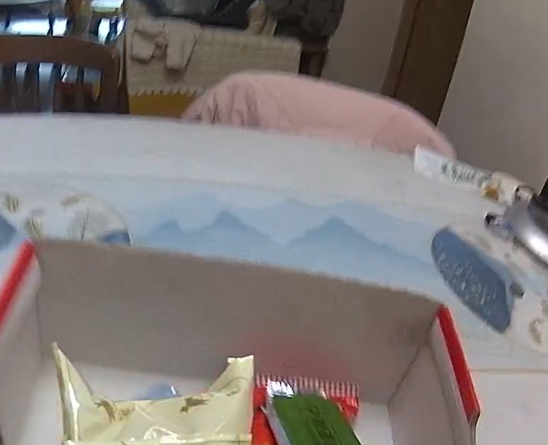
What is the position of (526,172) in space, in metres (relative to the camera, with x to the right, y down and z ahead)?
(0.532, -0.127, 1.020)

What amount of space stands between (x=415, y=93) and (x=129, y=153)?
80.17 inches

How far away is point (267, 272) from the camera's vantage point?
0.333 m

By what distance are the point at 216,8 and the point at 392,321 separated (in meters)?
2.348

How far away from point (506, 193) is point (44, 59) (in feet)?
3.112

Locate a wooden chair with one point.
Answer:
[21,69]

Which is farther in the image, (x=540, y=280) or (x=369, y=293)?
(x=540, y=280)

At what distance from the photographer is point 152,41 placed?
1.946 meters

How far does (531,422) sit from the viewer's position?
16.60 inches

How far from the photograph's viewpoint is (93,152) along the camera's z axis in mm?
649

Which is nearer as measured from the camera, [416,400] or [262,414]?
[262,414]

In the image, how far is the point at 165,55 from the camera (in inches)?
78.30

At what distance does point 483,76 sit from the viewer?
3.863 ft

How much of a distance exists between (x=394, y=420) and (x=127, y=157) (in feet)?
1.490

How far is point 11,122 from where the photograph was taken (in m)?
0.695

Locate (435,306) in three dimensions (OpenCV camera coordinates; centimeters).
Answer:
(11.1, 5.2, 34.6)

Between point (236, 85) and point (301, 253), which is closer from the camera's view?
point (301, 253)

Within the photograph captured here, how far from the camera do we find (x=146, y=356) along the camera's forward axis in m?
0.360
